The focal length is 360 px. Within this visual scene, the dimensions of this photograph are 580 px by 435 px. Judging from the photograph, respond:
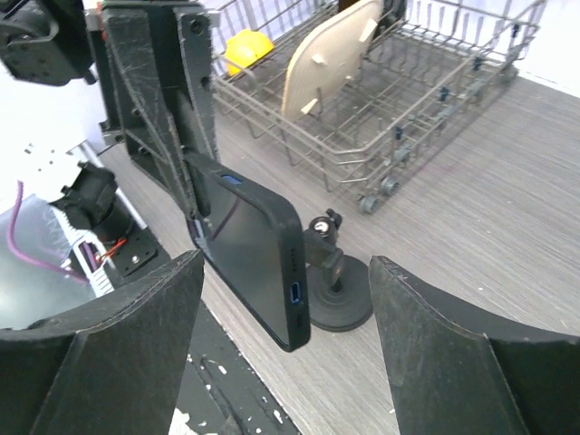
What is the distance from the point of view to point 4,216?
2.364ft

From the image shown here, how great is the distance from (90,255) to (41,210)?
18.8cm

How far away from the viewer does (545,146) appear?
0.566 metres

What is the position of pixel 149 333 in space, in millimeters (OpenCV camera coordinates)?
(-38, 31, 93)

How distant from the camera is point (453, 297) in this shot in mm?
91

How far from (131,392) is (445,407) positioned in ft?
0.236

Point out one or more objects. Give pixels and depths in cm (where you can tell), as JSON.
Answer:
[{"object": "stand", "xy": [337, 290]}, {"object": "phone", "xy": [249, 255], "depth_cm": 16.3}]

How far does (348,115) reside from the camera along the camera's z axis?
2.229 ft

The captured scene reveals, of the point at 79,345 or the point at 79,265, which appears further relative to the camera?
the point at 79,265

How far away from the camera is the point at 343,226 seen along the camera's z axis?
55.7 centimetres

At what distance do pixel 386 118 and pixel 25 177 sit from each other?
58.2 centimetres

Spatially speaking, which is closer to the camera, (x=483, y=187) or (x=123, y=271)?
(x=483, y=187)

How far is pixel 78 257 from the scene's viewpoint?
621 millimetres

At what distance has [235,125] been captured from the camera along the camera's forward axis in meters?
0.736

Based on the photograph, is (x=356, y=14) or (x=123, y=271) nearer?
(x=356, y=14)

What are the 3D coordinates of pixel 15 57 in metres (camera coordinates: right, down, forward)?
(-0.221, -0.128, 0.282)

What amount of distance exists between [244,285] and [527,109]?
65.3cm

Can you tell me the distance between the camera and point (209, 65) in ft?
0.730
